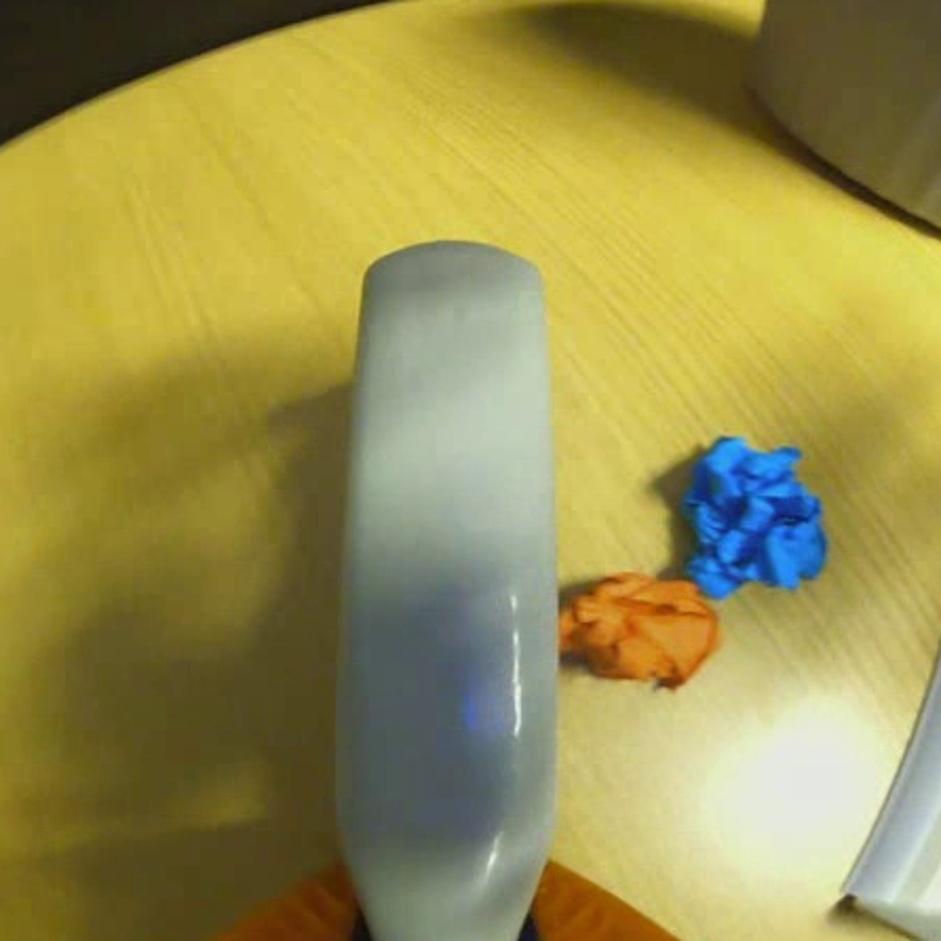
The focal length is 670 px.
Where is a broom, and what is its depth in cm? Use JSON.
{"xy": [448, 587], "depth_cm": 10.1}
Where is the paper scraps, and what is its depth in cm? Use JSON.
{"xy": [701, 566], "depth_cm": 15.4}
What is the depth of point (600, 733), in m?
0.151
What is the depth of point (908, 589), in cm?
15.2
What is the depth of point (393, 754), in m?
0.095
